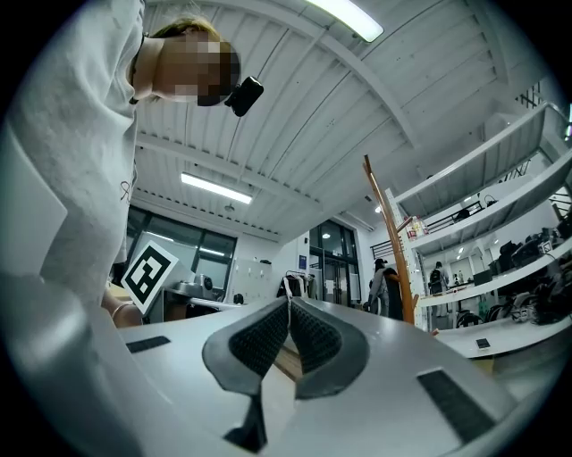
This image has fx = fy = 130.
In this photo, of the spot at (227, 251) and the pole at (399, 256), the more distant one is the spot at (227, 251).
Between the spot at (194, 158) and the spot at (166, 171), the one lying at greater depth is the spot at (166, 171).
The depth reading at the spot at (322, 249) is 5.07 m.
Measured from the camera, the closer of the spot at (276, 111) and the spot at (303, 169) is the spot at (276, 111).
